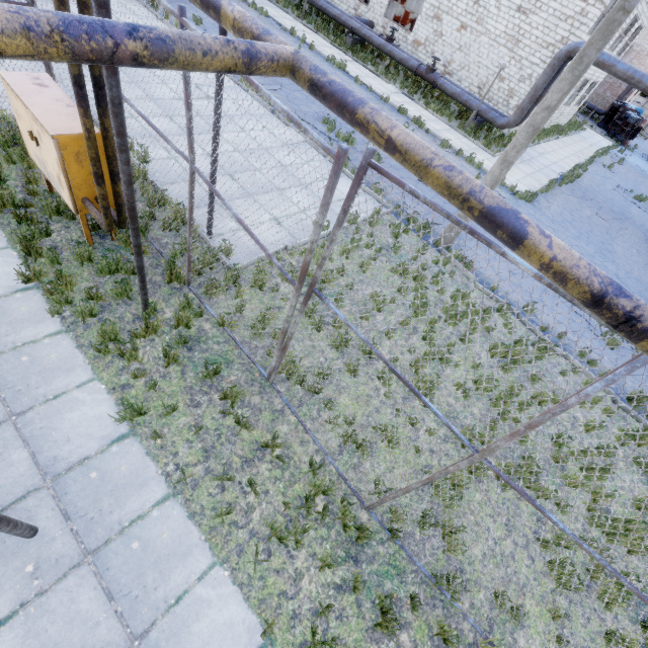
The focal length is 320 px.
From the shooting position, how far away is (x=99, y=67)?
3.56 meters

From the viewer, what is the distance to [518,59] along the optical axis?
20.6 metres

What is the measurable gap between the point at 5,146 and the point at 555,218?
19.6 m

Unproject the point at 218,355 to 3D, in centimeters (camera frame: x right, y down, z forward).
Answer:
(-181, 54, 553)

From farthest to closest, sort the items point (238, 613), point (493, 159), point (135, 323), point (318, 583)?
point (493, 159) → point (135, 323) → point (318, 583) → point (238, 613)

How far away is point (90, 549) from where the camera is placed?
3.63 meters

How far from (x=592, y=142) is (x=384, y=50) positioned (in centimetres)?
2593

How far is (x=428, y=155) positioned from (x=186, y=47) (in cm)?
105

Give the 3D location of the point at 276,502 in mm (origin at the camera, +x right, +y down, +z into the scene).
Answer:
(-653, 2480, 4496)

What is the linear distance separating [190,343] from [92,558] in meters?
2.98

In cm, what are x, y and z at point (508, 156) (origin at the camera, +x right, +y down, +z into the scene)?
(460, -417, 807)

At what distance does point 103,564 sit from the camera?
3590 mm

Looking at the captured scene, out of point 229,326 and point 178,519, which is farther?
point 229,326

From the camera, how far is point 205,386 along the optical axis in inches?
203

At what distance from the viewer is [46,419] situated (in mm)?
4211

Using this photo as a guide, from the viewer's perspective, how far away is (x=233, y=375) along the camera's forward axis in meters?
5.41

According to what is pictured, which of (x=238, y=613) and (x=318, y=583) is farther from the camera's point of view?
(x=318, y=583)

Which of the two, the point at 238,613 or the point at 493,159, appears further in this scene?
the point at 493,159

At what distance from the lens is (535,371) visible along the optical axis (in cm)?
804

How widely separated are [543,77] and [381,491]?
2236 cm

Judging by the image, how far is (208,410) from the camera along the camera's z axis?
4938 millimetres

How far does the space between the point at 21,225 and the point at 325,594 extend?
734 centimetres

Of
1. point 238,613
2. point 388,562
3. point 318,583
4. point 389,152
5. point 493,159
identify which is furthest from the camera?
point 493,159
